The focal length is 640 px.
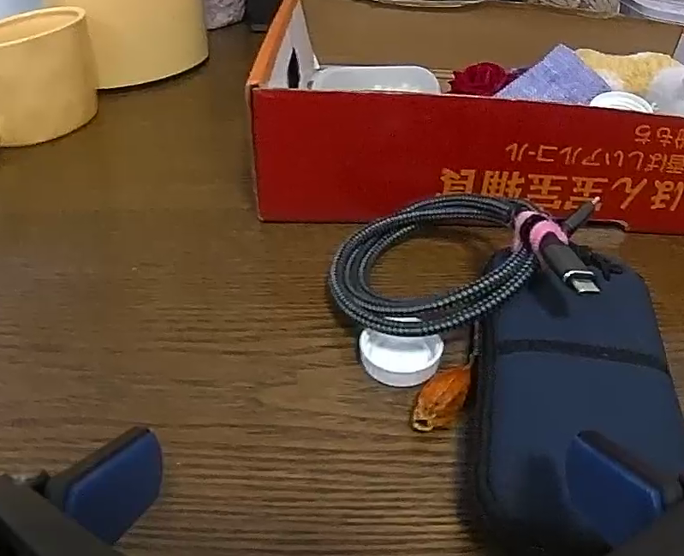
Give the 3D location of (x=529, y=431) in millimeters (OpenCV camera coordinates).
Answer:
(55, 45, 179)

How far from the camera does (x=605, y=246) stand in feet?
0.984

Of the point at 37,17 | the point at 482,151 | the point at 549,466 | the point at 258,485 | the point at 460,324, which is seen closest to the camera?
the point at 549,466

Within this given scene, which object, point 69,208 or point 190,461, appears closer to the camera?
point 190,461

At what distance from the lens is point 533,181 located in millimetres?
292

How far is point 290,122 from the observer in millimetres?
276

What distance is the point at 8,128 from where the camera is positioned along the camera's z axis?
0.384 metres

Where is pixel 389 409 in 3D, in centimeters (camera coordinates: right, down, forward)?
(1.7, 4.6, 21.8)

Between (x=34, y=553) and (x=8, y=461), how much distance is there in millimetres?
148

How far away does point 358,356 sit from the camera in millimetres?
239

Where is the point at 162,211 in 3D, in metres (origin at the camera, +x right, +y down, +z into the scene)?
(-0.095, -0.035, 0.325)

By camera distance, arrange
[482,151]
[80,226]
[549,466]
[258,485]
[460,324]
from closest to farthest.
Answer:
[549,466] → [258,485] → [460,324] → [482,151] → [80,226]

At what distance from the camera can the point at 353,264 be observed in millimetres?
267

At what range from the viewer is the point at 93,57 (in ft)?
1.467

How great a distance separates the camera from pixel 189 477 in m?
0.194

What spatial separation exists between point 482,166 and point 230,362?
0.145 m

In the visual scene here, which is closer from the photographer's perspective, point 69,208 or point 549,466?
point 549,466

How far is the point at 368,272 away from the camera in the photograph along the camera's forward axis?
0.895ft

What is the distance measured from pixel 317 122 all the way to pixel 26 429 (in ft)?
0.575

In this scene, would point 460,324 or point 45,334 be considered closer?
point 460,324

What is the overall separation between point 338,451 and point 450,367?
0.056 meters

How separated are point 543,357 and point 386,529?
75 mm

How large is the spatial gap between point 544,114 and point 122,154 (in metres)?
0.255
